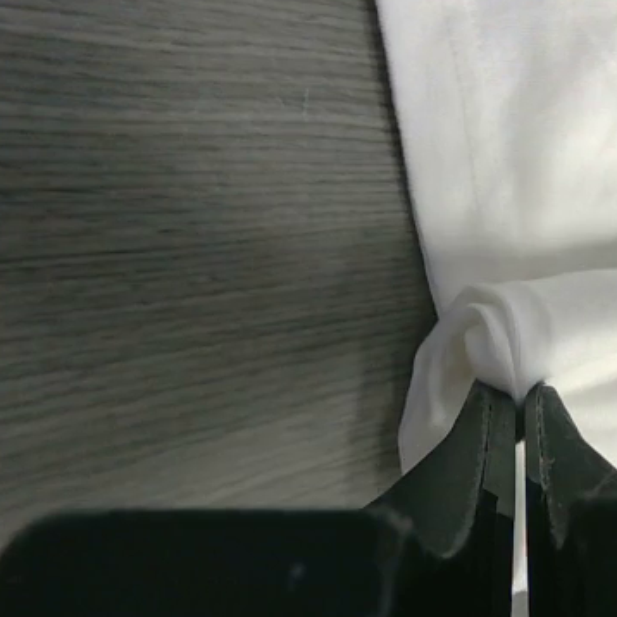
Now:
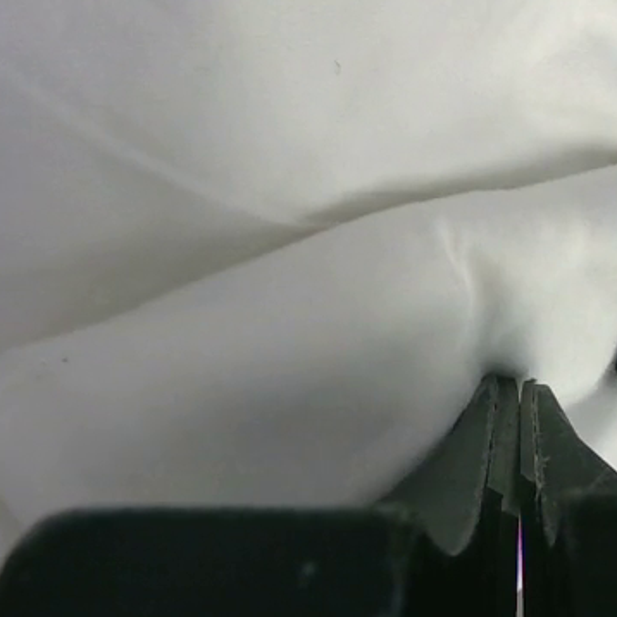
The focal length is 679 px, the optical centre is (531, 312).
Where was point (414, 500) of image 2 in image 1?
on the gripper
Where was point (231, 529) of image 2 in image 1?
on the gripper
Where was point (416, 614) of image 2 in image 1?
on the gripper
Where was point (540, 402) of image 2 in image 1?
on the gripper
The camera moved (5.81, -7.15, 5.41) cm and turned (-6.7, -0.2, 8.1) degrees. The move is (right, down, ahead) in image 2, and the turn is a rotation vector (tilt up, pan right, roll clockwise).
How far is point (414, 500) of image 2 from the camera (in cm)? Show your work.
In image 1: it moves with the camera, so can't triangulate
Estimated depth ≈ 8.2 cm
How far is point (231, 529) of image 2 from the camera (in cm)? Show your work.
In image 1: it moves with the camera, so can't triangulate
Estimated depth ≈ 3.3 cm
